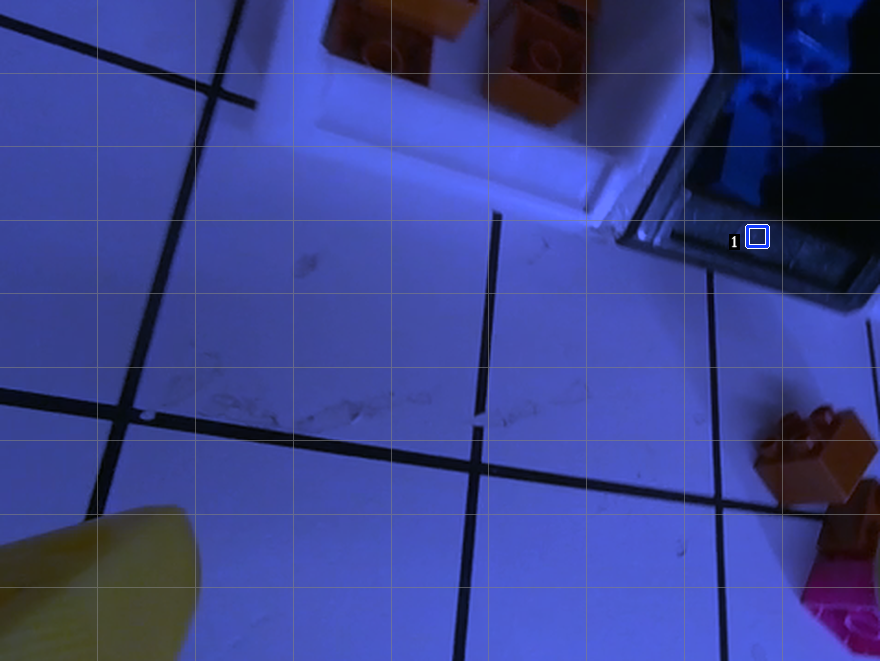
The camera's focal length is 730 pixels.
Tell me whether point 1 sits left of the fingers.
no
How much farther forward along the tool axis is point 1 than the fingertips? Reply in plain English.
7.0 inches from the fingertips.
